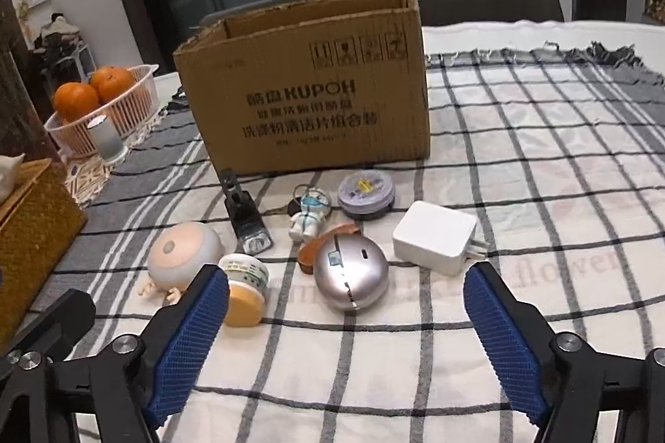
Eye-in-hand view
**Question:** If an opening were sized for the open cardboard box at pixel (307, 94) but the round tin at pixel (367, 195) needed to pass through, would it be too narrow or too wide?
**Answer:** too wide

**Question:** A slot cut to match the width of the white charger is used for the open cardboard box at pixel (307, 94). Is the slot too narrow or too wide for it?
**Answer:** too narrow

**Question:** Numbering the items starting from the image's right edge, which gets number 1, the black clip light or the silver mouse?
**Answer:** the silver mouse

